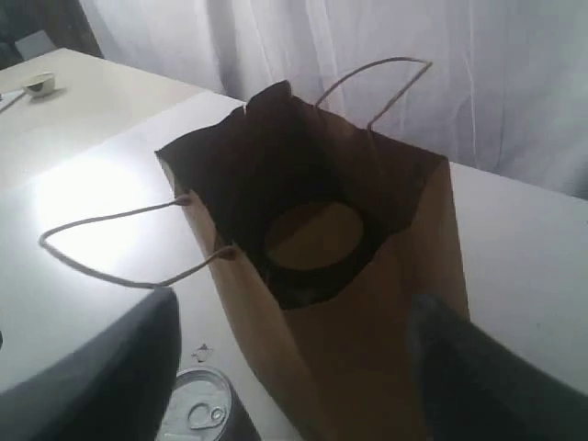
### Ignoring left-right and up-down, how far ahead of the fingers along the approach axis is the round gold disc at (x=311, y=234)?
10.8 in

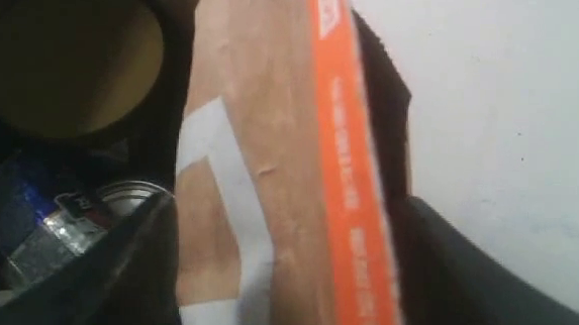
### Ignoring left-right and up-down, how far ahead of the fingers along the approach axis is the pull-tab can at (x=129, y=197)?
5.4 in

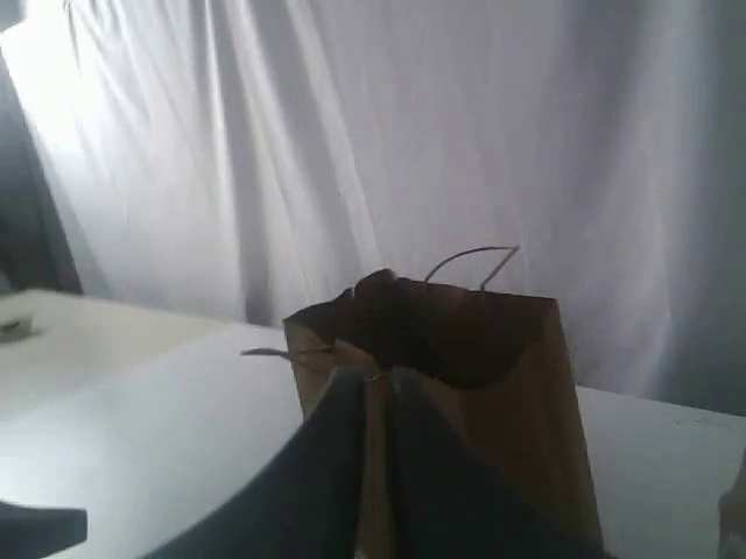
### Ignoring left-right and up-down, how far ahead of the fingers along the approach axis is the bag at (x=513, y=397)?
7.9 in

